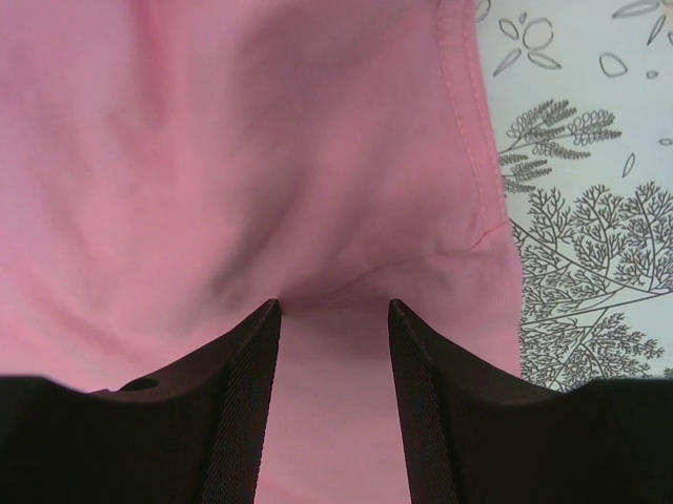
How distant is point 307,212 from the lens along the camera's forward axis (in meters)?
0.14

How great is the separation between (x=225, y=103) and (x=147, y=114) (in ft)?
0.08

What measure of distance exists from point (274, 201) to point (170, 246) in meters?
0.04

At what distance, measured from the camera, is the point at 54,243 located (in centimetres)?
14.5

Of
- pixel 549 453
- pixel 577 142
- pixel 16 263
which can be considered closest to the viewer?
pixel 549 453

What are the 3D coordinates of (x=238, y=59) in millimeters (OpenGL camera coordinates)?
(-28, 56, -116)

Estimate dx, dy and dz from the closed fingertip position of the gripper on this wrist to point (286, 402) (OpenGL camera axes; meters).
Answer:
(-0.020, -0.042, -0.024)

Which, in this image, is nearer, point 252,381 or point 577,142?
point 252,381

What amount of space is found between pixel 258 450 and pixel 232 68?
10.7 cm

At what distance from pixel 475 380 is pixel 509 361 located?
0.10m

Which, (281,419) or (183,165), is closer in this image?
(183,165)

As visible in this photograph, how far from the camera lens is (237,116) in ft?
0.41

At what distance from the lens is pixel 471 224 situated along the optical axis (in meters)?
0.14

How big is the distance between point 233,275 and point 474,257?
0.08m

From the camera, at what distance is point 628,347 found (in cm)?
16.0

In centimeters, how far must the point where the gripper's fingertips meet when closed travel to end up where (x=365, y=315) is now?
1.3

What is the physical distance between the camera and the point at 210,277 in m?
0.15

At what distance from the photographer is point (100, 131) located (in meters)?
0.13

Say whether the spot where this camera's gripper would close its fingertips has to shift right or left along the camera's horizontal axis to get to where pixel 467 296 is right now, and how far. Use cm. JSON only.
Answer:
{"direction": "right", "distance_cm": 4.8}

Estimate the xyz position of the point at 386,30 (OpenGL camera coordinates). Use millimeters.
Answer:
(14, 63, -113)

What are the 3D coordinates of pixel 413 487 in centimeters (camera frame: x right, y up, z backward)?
(1.9, -5.8, -10.3)

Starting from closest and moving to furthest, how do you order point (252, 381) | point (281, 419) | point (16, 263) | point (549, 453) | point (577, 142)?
point (549, 453), point (252, 381), point (577, 142), point (16, 263), point (281, 419)

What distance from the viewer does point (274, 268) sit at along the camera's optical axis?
0.477 ft

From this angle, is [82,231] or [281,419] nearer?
[82,231]

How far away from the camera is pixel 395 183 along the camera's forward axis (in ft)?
0.43

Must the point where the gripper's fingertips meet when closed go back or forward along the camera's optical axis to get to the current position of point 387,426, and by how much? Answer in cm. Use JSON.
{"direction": "forward", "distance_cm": 2.9}

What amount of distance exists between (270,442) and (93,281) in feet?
0.33
